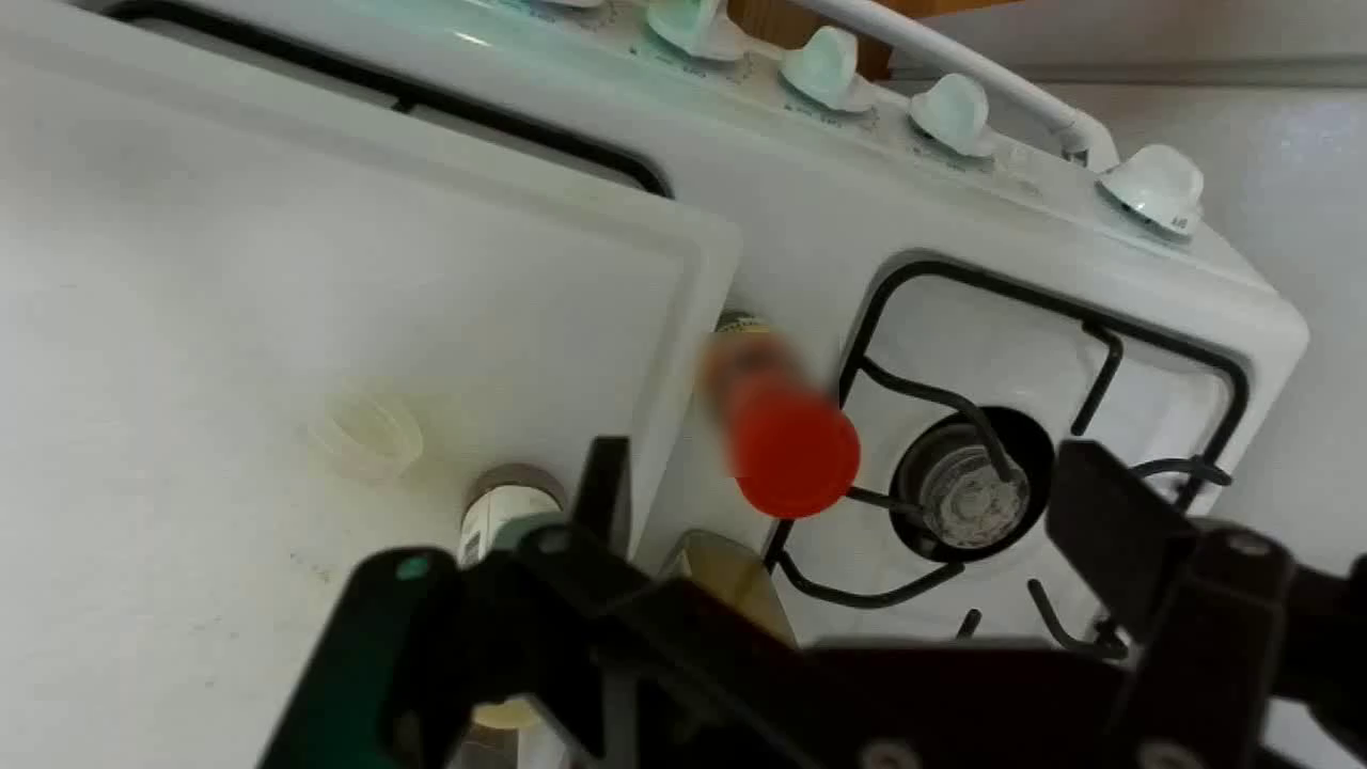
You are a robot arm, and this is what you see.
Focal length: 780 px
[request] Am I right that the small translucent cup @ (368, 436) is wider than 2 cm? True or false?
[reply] true
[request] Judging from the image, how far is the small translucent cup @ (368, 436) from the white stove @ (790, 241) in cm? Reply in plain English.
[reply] They're about 19.5 cm apart.
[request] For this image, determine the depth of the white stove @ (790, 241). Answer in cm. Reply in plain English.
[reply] Somewhere near 34.3 cm.
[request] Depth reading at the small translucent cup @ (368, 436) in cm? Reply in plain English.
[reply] The camera is 31.7 cm from the small translucent cup @ (368, 436).
